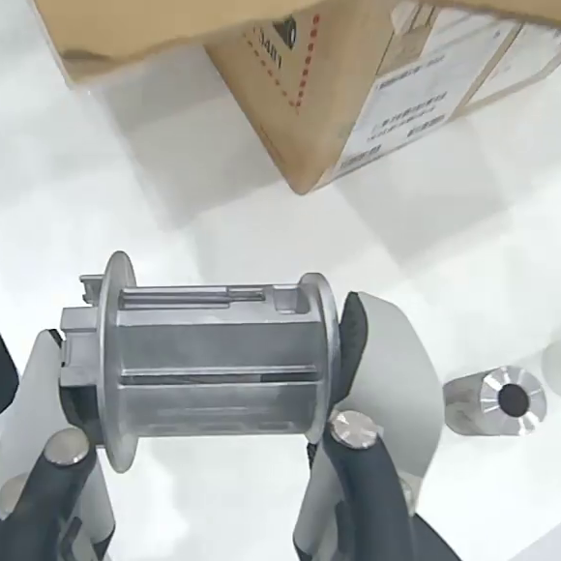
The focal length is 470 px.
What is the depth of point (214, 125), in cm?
34.8
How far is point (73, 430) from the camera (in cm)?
9.0
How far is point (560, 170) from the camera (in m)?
0.343
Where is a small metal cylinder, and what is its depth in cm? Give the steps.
Position in the image: (501, 401)
Edges: (495, 369), (495, 435)
Apparent size = 435 - 369 = 66 px
Actual size ≈ 3.9 cm
Distance = focal length * actual size / apparent size = 470 * 3.9 / 66 = 27.8 cm
